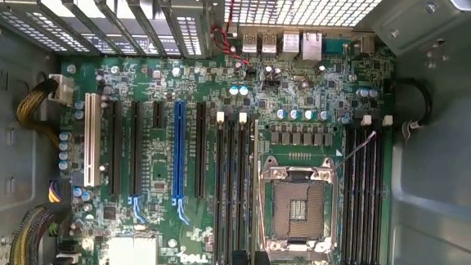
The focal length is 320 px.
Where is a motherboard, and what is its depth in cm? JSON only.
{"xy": [194, 162], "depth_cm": 31.0}
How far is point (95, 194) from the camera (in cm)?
31.0
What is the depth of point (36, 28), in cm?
23.8
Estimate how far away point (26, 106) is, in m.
0.24
